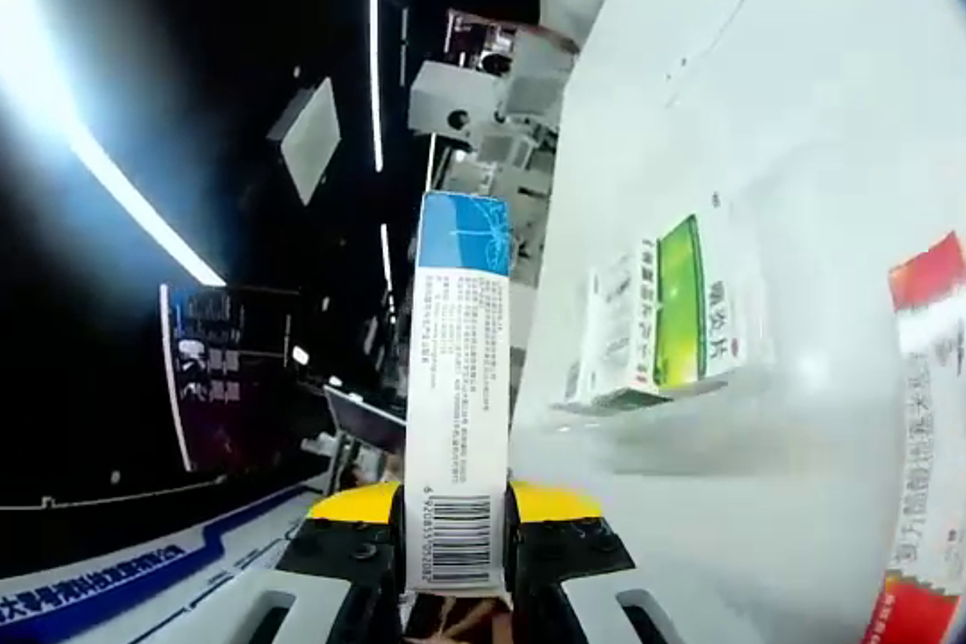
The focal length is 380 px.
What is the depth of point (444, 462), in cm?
10.3
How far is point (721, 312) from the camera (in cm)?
16.8
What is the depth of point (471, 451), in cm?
10.5
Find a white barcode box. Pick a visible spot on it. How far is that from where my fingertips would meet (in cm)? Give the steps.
Where the fingertips would meet: pixel (482, 470), depth ≈ 12.8 cm
White barcode box: pixel (458, 355), depth ≈ 11.3 cm
Ahead = object depth − fingertip depth = 11.3 − 12.8 = -1.5 cm
Right of the fingertips ≈ -0.9 cm
Down from the fingertips ≈ -4.4 cm
Distance = √(ahead² + right² + down²) = √((-1.5)² + (-0.9)² + (-4.4)²) = 4.7 cm
